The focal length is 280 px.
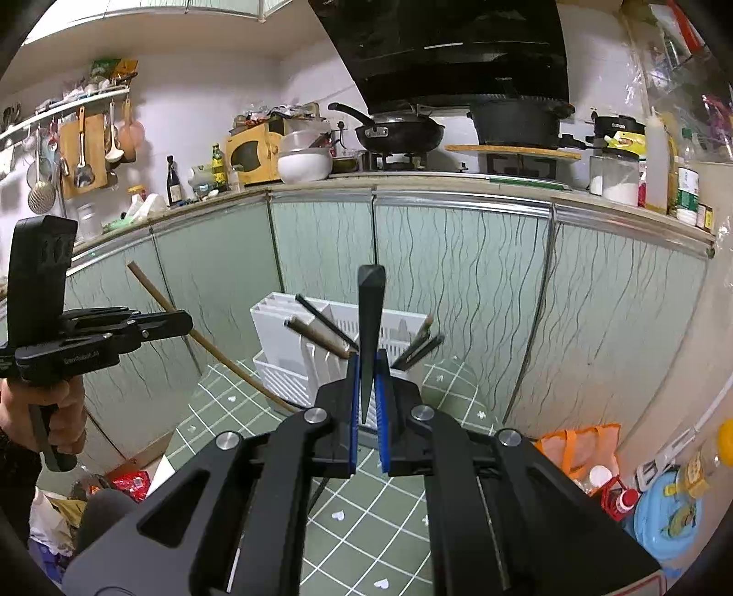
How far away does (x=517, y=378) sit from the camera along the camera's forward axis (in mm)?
648

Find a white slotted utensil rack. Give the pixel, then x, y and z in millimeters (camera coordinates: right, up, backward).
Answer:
(284, 339), at (-108, -64, -372)

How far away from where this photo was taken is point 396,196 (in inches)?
26.47

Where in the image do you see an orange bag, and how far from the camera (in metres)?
(577,449), 0.435 metres

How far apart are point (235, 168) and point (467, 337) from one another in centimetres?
122.1

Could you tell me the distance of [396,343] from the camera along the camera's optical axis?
36.9 cm

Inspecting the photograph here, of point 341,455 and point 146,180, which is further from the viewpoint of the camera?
point 146,180

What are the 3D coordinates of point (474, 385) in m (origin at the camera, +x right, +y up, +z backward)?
(0.200, -0.167, -0.461)

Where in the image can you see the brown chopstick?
(220,358)

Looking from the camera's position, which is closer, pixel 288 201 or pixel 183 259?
pixel 183 259

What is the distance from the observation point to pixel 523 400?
2.125 feet

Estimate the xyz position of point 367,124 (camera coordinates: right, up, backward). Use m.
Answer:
(0.011, 0.520, -0.764)

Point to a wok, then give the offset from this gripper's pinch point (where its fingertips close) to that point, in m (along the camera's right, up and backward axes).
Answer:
(398, 130), offset (0.110, 0.549, -0.653)

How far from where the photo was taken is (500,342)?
2.134ft

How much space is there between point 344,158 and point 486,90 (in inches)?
25.03

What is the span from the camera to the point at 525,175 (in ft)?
2.353

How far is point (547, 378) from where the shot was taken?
22.99 inches

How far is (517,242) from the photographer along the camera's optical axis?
538 mm

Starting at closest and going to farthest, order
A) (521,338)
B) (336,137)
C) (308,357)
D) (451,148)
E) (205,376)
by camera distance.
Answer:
(308,357) → (205,376) → (521,338) → (451,148) → (336,137)

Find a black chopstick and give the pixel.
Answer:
(370, 312)

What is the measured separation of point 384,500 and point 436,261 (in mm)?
542

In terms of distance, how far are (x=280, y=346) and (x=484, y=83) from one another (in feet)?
3.652

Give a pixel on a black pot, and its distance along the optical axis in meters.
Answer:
(517, 122), 0.589 meters
